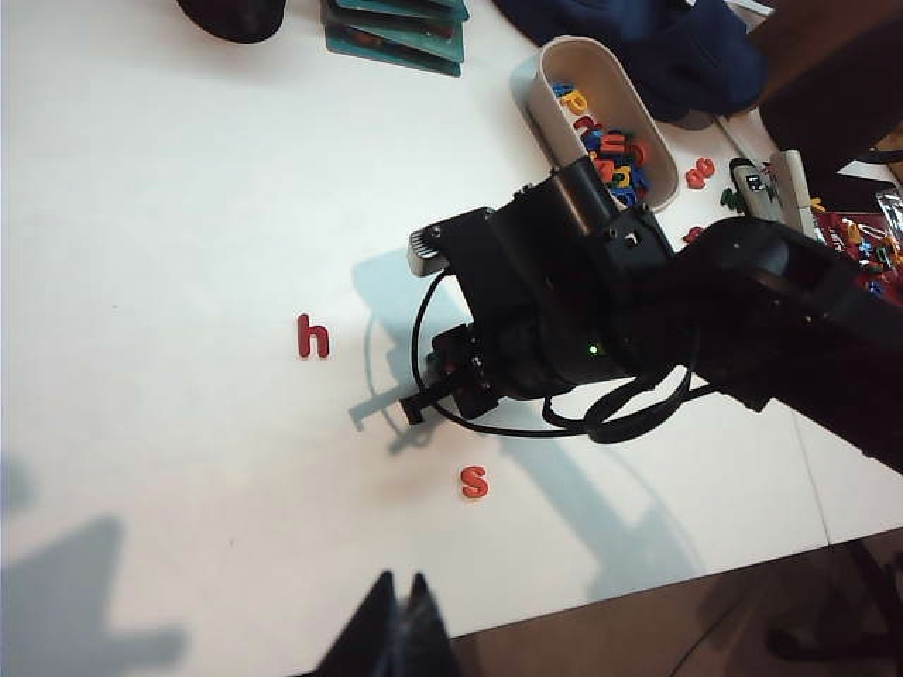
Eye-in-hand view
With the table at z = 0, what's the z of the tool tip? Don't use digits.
Thirty-four centimetres.

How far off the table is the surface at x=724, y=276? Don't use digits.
Twenty-eight centimetres.

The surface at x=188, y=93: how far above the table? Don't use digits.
Zero centimetres.

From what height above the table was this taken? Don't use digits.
Forty-four centimetres.

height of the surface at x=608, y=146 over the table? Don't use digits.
Two centimetres.

